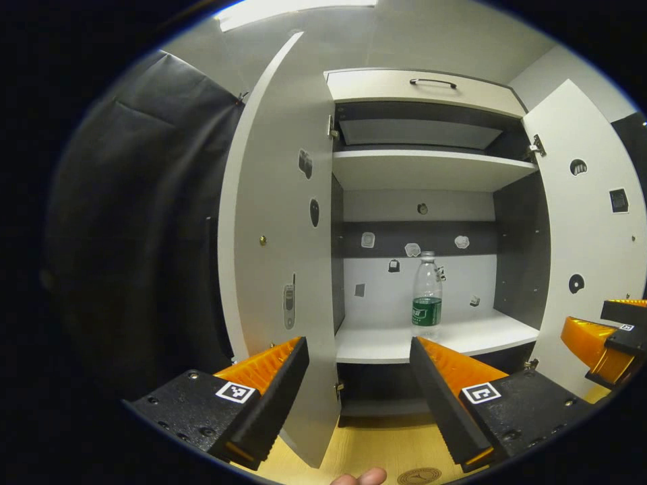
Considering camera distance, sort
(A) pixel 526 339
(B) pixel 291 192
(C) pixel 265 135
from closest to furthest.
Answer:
(C) pixel 265 135 → (B) pixel 291 192 → (A) pixel 526 339

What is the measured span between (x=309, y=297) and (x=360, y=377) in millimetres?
456

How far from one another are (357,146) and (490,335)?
72.5cm

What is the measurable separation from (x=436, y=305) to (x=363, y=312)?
28.9 centimetres

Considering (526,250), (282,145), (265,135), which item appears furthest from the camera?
(526,250)

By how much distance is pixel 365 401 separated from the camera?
0.384 metres

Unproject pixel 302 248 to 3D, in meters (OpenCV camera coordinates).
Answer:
(-0.023, 0.008, 0.241)

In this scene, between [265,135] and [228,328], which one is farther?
[265,135]

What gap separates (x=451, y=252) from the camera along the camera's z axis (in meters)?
0.555

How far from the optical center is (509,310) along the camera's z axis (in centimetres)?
41.5

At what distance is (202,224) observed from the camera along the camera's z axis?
0.644m

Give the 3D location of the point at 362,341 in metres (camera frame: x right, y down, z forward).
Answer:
(0.080, 0.255, 0.434)

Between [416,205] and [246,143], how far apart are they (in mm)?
566

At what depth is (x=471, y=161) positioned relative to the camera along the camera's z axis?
349 millimetres

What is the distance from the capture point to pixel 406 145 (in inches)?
23.54

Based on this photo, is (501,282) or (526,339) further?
(501,282)

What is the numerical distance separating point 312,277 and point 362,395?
0.428m

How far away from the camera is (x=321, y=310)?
0.977 ft

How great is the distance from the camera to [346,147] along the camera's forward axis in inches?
25.13

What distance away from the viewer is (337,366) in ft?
1.225

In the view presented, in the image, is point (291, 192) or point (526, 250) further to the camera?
point (526, 250)

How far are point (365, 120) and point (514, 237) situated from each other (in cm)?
54.7

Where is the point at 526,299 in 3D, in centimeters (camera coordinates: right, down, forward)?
(49.8, 16.5, 34.2)
